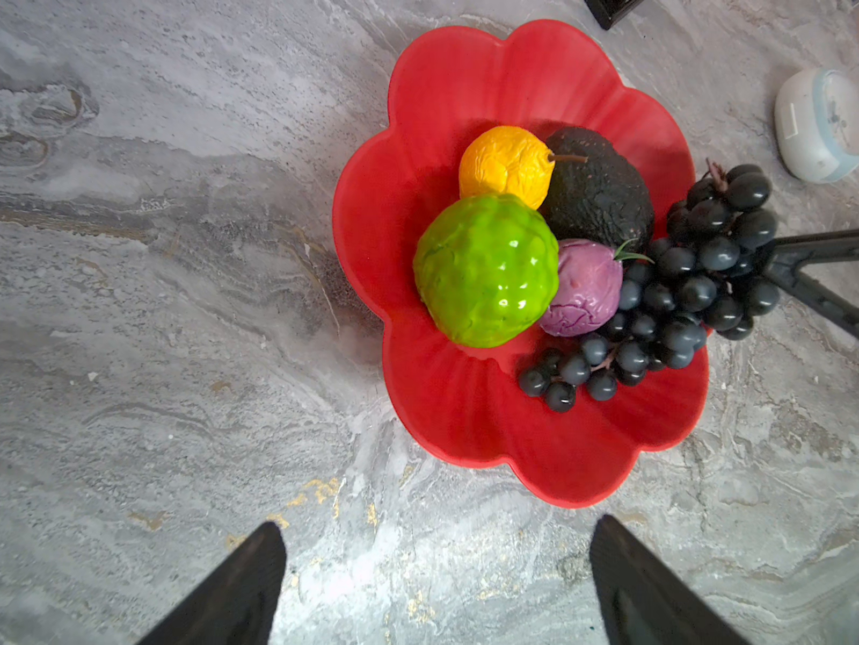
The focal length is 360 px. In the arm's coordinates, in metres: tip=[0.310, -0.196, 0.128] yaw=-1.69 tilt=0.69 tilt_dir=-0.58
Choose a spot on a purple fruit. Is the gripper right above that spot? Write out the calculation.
Purple fruit: pixel (585, 288)
Going straight down, the gripper lands at: (362, 458)
Error right in the picture ≈ 0.113 m
Error up in the picture ≈ 0.087 m
Picture right, in the arm's axes = (cos(yaw), sin(yaw)) = (cos(-1.69), sin(-1.69)) = (-0.119, -0.993)
Picture up, in the arm's axes = (-sin(yaw), cos(yaw)) = (0.993, -0.119)
Move = error right × picture right + error up × picture up = 0.113 × (-0.119, -0.993) + 0.087 × (0.993, -0.119) = (0.073, -0.123) m
Target = tip + move = (0.310, -0.196) + (0.073, -0.123) = (0.383, -0.319) m
Length of the move = √(0.073² + (-0.123)²) = 0.143 m
Lined up (within 0.02 m)? 0.143 ≥ 0.02, so no
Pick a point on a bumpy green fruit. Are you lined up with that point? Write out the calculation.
Bumpy green fruit: pixel (486, 267)
Going straight down, the gripper lands at: (362, 458)
Error right in the picture ≈ 0.043 m
Error up in the picture ≈ 0.087 m
Picture right, in the arm's axes = (cos(yaw), sin(yaw)) = (cos(-1.69), sin(-1.69)) = (-0.119, -0.993)
Picture up, in the arm's axes = (-sin(yaw), cos(yaw)) = (0.993, -0.119)
Move = error right × picture right + error up × picture up = 0.043 × (-0.119, -0.993) + 0.087 × (0.993, -0.119) = (0.081, -0.053) m
Target = tip + move = (0.310, -0.196) + (0.081, -0.053) = (0.391, -0.249) m
Length of the move = √(0.081² + (-0.053)²) = 0.097 m
Lined up (within 0.02 m)? 0.097 ≥ 0.02, so no
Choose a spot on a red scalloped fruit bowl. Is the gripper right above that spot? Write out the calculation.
Red scalloped fruit bowl: pixel (488, 68)
Going straight down, the gripper lands at: (362, 458)
Error right in the picture ≈ 0.058 m
Error up in the picture ≈ 0.202 m
Picture right, in the arm's axes = (cos(yaw), sin(yaw)) = (cos(-1.69), sin(-1.69)) = (-0.119, -0.993)
Picture up, in the arm's axes = (-sin(yaw), cos(yaw)) = (0.993, -0.119)
Move = error right × picture right + error up × picture up = 0.058 × (-0.119, -0.993) + 0.202 × (0.993, -0.119) = (0.194, -0.082) m
Target = tip + move = (0.310, -0.196) + (0.194, -0.082) = (0.504, -0.278) m
Length of the move = √(0.194² + (-0.082)²) = 0.211 m
Lined up (within 0.02 m)? 0.211 ≥ 0.02, so no
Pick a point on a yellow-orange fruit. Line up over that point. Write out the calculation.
Yellow-orange fruit: pixel (507, 165)
Going straight down, the gripper lands at: (362, 458)
Error right in the picture ≈ 0.068 m
Error up in the picture ≈ 0.149 m
Picture right, in the arm's axes = (cos(yaw), sin(yaw)) = (cos(-1.69), sin(-1.69)) = (-0.119, -0.993)
Picture up, in the arm's axes = (-sin(yaw), cos(yaw)) = (0.993, -0.119)
Move = error right × picture right + error up × picture up = 0.068 × (-0.119, -0.993) + 0.149 × (0.993, -0.119) = (0.140, -0.085) m
Target = tip + move = (0.310, -0.196) + (0.140, -0.085) = (0.450, -0.281) m
Length of the move = √(0.140² + (-0.085)²) = 0.164 m
Lined up already (within 0.02 m)? 0.164 ≥ 0.02, so no
